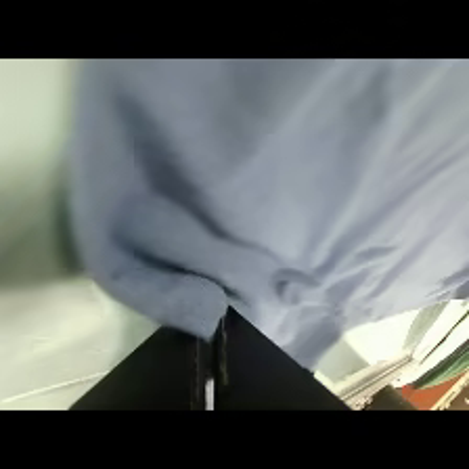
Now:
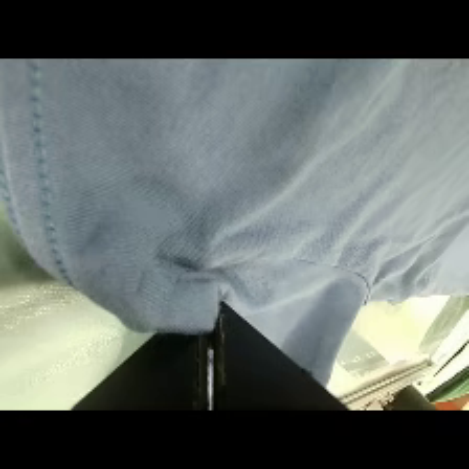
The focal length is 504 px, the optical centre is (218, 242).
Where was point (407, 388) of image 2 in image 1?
[385, 388]
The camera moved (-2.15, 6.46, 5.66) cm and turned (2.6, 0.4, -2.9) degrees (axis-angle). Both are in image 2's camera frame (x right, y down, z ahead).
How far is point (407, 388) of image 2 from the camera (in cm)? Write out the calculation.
Same point in image 1: (385, 388)
Lens distortion: small
With the camera's turn undone = (385, 388) rotated by (-2.6, -0.4, 2.9) degrees = (375, 421)
Shift in y = 421 - 388 = 33 px
Pixels from centre = 421 - 242 = 179 px
Depth = (focal length * move down - pixels from centre * move ahead) / shift = (504 * 6.46 - 179 * 5.66) / 33 = (3255.84 - 1013.14) / 33 = 2242.7 / 33 = 68.0 cm
